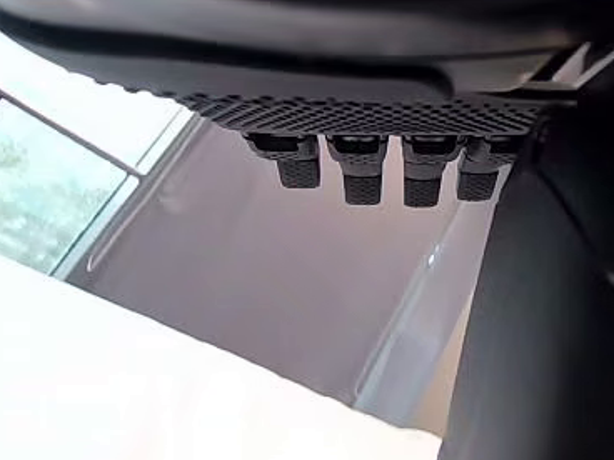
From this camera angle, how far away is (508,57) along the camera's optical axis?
5.2 centimetres

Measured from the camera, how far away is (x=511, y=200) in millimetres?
65

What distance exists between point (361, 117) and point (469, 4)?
0.034 m

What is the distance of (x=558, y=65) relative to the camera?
0.171 ft

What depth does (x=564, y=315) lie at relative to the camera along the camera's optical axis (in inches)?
1.96

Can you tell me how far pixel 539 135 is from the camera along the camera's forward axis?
61 millimetres

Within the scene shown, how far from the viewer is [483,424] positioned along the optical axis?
0.203 ft

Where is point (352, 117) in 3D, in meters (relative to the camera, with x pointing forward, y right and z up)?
(0.082, 0.008, 0.019)

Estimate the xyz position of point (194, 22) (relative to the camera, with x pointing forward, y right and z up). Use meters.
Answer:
(0.057, -0.012, 0.023)

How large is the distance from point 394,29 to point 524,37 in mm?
14

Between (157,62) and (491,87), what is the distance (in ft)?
0.135

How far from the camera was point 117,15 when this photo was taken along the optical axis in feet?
0.190

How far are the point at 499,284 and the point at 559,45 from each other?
30 mm

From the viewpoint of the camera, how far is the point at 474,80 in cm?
5.7

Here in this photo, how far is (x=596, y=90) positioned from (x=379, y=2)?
0.089ft

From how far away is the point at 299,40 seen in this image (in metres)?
0.057

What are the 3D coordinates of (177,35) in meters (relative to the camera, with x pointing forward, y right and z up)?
(0.059, -0.014, 0.022)

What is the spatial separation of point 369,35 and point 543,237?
0.031 meters
